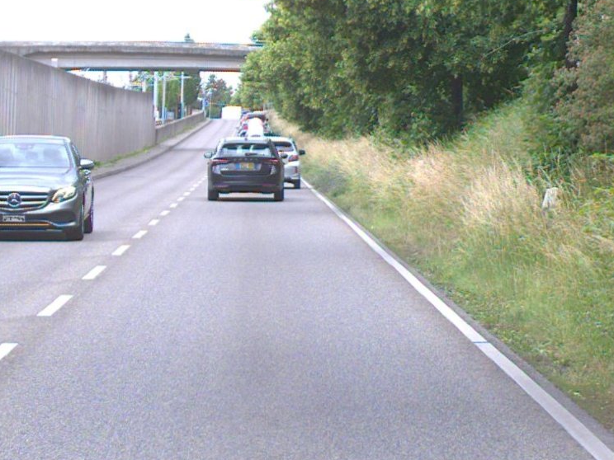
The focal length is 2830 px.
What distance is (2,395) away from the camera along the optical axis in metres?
16.3

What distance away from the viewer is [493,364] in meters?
18.8

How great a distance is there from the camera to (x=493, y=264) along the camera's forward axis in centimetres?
3015

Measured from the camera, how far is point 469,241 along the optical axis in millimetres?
35618

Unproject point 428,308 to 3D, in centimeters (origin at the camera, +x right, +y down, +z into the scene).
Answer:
(107, 69, 2481)

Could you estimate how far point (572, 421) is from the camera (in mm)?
15087

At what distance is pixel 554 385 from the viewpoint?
17370 mm

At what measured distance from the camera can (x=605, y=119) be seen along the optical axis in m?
30.5

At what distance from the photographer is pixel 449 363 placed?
1909 centimetres

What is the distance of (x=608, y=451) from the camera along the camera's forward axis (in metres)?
13.7
